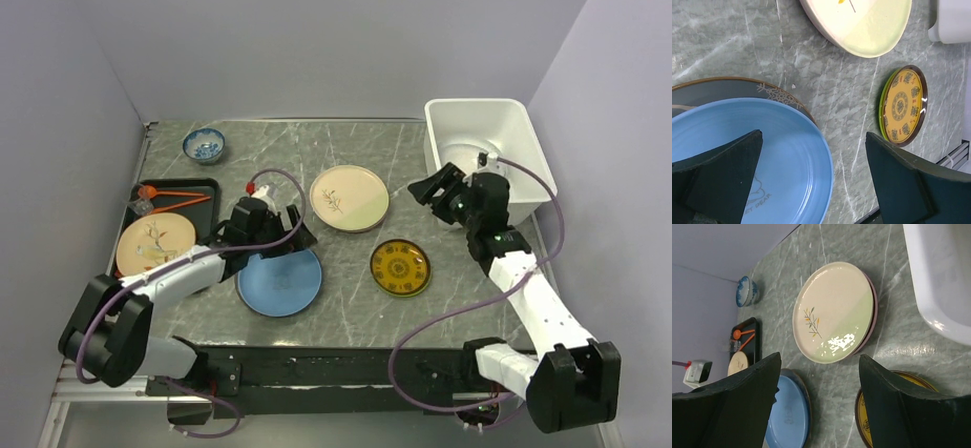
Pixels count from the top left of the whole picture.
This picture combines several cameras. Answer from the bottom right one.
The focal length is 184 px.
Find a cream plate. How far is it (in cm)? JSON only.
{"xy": [833, 312], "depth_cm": 37.2}
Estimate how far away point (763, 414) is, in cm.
11.0
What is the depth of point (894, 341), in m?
0.317
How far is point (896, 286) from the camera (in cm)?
32.6
